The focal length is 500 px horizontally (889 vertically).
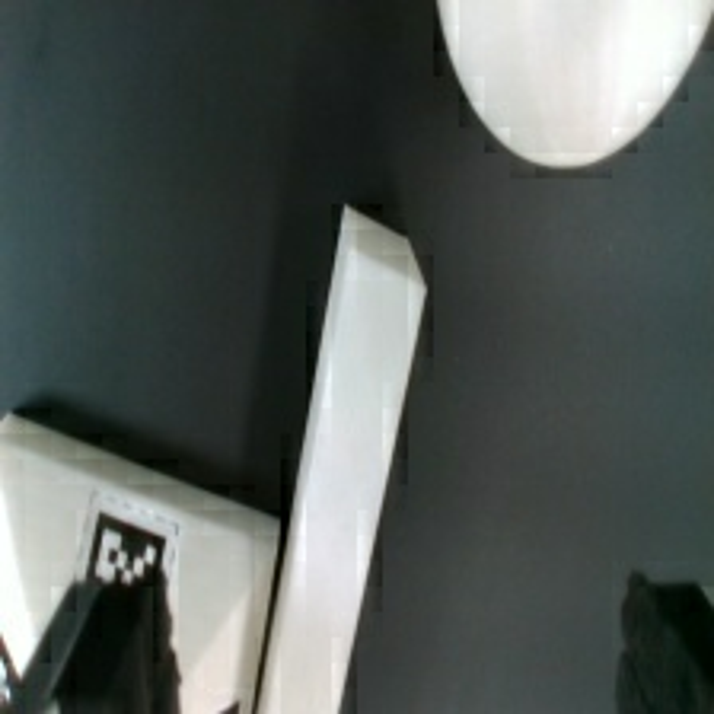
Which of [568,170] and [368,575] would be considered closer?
[568,170]

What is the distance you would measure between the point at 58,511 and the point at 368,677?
10.5cm

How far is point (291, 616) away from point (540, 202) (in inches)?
3.95

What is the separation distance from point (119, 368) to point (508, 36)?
12.2cm

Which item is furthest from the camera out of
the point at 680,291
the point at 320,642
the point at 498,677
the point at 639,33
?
the point at 498,677

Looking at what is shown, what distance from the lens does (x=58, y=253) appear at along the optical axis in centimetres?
14.6

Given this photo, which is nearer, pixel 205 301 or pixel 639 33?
pixel 639 33

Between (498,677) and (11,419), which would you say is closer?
(11,419)

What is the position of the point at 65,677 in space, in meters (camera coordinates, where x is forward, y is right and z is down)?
(0.067, -0.040, 0.024)

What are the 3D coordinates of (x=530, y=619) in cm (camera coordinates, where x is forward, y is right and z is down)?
(18.3, 6.1, 5.5)

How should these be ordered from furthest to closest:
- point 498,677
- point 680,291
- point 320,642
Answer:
point 498,677 > point 680,291 > point 320,642

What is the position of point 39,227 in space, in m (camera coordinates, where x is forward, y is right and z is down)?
(0.144, -0.092, -0.020)

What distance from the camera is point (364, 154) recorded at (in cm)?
14.7

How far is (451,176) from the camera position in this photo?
0.150 m

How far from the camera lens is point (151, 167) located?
143 mm

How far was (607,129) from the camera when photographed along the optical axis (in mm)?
103

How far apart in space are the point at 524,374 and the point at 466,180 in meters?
0.042

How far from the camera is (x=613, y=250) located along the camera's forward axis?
158 mm

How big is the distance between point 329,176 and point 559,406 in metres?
0.087

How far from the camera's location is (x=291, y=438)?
0.162 metres

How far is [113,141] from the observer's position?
14.1 cm

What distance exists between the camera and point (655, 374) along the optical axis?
16.8cm

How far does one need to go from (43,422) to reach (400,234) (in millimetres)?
114
